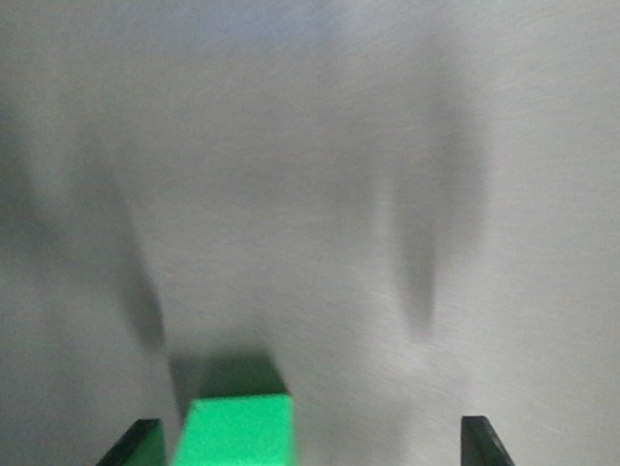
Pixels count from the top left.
larger camera distance the spot at (191, 353) or the spot at (540, 80) ... The spot at (191, 353)
distance camera to the spot at (258, 202) ... 152mm
distance from camera to the spot at (130, 245) ... 157mm
depth reading for the spot at (396, 262) ... 156mm
depth reading for the spot at (78, 306) ... 164mm
depth at the spot at (466, 269) ... 155mm
